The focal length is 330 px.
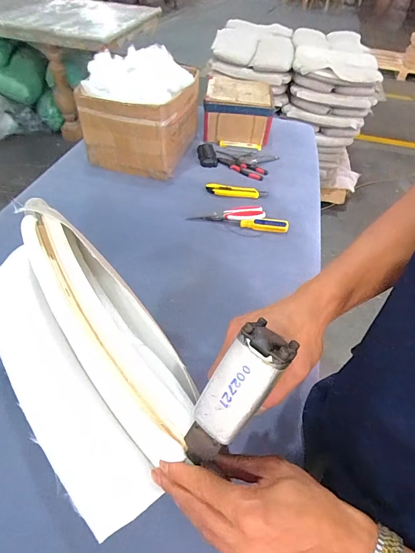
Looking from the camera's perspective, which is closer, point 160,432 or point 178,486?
point 178,486

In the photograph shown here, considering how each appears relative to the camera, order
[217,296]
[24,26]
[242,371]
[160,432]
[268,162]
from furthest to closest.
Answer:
[24,26]
[268,162]
[217,296]
[160,432]
[242,371]

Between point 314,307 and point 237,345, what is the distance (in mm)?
97

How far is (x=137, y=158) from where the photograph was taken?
88.0 centimetres

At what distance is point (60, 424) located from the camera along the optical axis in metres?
0.335

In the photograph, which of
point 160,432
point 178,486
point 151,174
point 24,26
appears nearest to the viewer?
point 178,486

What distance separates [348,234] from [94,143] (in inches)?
64.26

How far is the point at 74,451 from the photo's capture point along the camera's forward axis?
32.9 cm

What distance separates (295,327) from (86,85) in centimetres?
84.0

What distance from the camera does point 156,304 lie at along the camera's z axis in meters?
0.612

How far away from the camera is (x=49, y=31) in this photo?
1890 millimetres

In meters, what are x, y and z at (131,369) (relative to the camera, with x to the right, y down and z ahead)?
(-0.077, 0.094, 0.330)

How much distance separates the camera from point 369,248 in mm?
327

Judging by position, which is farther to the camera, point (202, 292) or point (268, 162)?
point (268, 162)

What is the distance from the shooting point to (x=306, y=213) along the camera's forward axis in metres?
0.838

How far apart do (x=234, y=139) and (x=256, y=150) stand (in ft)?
0.266

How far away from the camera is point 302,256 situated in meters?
0.744

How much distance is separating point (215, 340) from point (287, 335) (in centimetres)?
31.1

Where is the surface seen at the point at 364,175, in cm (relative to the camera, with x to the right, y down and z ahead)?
(113.9, -73.8, 238.7)

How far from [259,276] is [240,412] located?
0.480m

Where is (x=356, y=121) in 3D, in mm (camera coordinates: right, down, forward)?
(806, -836, 1775)

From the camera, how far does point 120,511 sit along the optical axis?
0.305 m

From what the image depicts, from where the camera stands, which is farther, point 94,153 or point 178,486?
point 94,153
